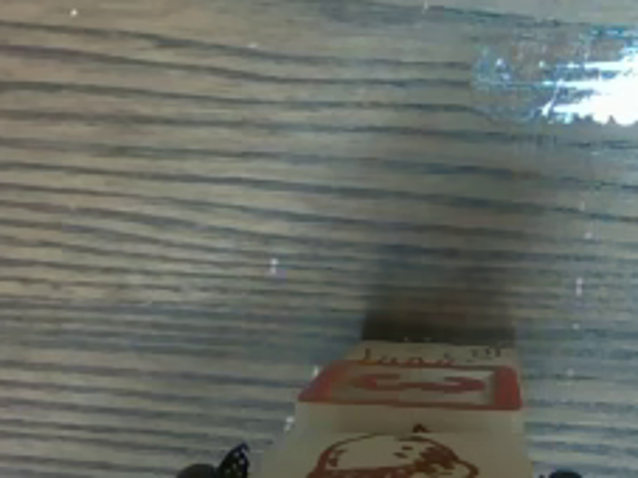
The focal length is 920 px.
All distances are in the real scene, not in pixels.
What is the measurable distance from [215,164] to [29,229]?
0.041 m

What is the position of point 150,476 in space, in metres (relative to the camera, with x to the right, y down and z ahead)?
(-0.033, 0.047, 0.189)

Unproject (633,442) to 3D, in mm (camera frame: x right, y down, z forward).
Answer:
(60, 39, 171)

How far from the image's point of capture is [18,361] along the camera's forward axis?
193 millimetres

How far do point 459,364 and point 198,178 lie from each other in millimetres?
66

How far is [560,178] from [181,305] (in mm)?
79

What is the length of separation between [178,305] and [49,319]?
0.089 feet

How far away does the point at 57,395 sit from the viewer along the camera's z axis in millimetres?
192

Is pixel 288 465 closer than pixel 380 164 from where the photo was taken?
Yes

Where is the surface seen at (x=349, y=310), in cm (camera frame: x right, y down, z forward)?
(0.7, 1.4, 18.0)

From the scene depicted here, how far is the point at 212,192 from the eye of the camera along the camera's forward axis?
0.605 ft

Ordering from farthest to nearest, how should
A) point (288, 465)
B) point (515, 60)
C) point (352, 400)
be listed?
point (515, 60)
point (352, 400)
point (288, 465)

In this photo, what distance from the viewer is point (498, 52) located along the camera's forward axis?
0.172m

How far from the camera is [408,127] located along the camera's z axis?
17.6cm

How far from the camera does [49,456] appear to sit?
0.633ft

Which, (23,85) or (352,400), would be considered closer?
(352,400)

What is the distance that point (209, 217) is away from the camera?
0.606 feet

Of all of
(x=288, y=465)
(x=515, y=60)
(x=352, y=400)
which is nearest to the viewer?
(x=288, y=465)

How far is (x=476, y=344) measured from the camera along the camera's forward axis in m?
0.176

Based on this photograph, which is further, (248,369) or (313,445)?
(248,369)

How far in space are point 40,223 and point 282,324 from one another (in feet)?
0.176

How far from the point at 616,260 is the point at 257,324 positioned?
71 millimetres

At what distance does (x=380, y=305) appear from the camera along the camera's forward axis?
7.04 inches
